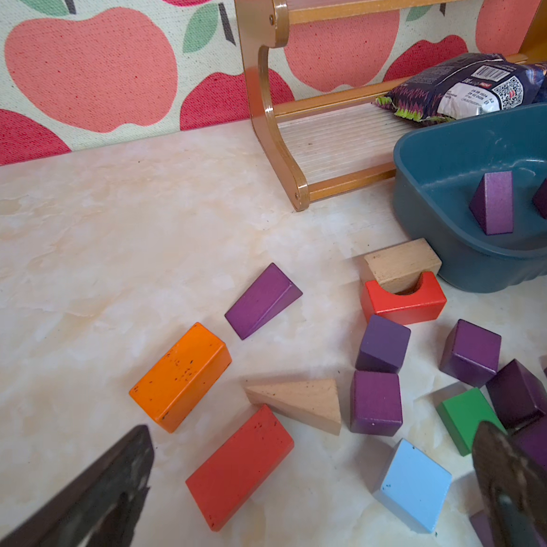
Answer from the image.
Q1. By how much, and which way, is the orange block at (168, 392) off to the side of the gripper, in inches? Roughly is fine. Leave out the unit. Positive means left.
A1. 3

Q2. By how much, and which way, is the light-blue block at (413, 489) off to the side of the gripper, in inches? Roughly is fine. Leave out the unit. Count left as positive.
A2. -2

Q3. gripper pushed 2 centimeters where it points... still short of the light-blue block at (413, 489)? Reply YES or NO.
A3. YES.

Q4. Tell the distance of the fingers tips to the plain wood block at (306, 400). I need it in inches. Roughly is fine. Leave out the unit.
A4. 4

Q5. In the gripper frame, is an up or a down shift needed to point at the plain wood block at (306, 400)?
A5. down

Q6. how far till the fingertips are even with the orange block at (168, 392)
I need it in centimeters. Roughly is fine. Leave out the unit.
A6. 8

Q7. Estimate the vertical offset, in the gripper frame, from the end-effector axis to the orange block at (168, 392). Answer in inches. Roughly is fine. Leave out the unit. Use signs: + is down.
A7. 3

